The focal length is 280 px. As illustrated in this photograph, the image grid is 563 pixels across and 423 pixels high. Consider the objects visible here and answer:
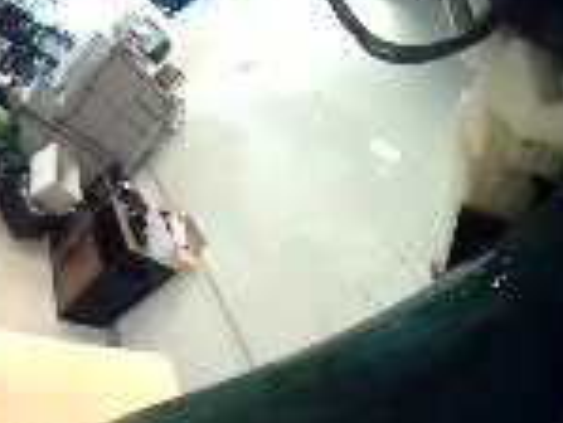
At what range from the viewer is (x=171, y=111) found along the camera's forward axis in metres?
2.101

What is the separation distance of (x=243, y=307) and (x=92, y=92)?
5.621 ft

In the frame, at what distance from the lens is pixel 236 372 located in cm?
123.8

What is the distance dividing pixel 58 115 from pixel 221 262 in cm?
149.9

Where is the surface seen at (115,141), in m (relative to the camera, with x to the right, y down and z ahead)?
(-1.181, -0.601, 1.931)

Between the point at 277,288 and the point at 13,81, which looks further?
the point at 13,81

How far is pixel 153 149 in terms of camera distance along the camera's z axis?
2220 millimetres

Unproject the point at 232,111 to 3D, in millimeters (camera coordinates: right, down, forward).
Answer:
(-305, -725, 2087)

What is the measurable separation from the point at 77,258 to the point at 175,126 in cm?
129.0

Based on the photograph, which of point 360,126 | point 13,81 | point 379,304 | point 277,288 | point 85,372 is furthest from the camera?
point 13,81

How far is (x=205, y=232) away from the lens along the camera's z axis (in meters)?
1.686

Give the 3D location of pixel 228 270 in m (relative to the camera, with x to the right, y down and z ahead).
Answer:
(-0.272, 0.311, 1.520)

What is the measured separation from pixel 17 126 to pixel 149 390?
160.0cm

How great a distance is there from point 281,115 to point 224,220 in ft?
2.548

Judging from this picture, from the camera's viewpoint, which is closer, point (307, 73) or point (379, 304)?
point (379, 304)

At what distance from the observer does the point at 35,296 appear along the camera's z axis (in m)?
1.177

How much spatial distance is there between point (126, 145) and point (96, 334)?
1.478m

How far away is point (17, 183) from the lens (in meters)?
1.326

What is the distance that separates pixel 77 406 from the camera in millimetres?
416

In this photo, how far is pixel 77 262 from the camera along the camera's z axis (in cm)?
136.6

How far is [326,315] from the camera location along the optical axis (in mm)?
1268

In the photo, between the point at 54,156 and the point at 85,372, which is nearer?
the point at 85,372

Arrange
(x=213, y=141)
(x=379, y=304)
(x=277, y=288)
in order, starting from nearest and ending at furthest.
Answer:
(x=379, y=304)
(x=277, y=288)
(x=213, y=141)
